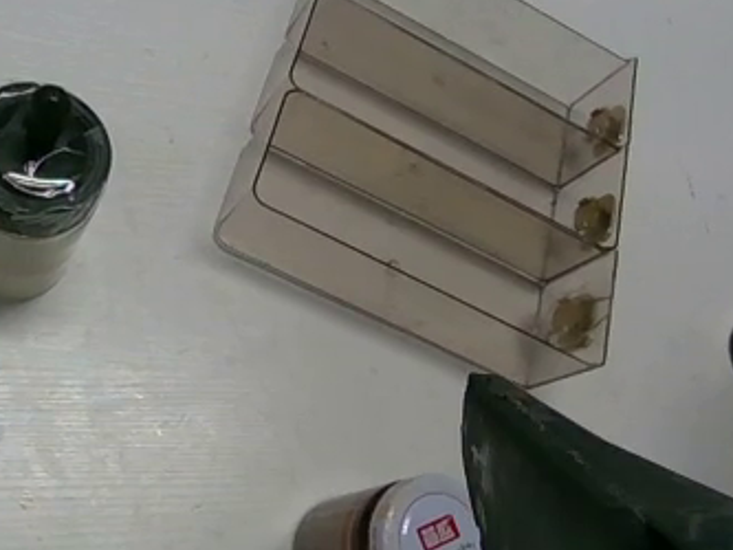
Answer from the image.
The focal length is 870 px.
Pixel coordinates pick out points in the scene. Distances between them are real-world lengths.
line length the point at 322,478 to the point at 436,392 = 9.6 cm
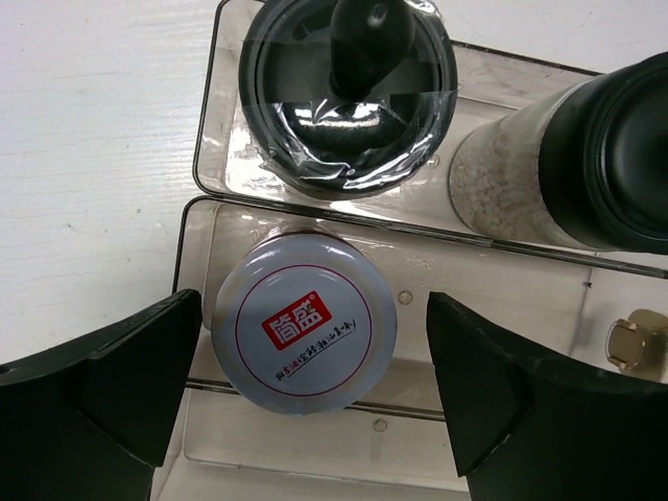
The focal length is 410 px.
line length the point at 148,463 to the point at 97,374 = 3.9 cm
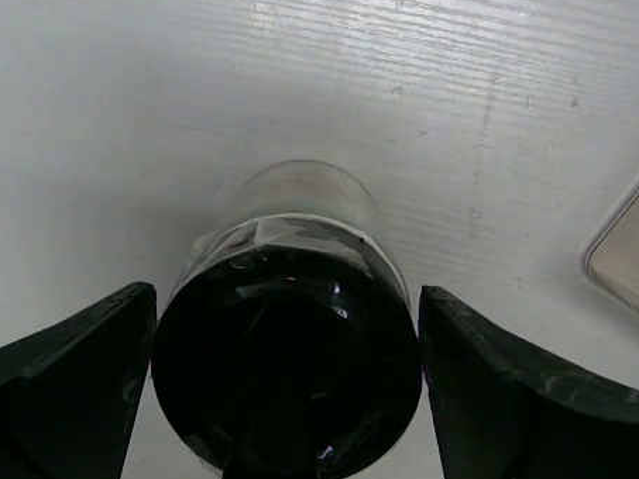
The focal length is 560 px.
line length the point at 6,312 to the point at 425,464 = 20.3 cm
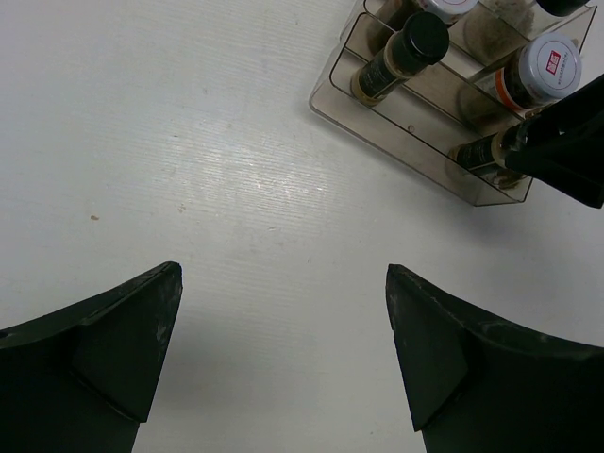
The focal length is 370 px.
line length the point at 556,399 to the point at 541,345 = 1.5 cm
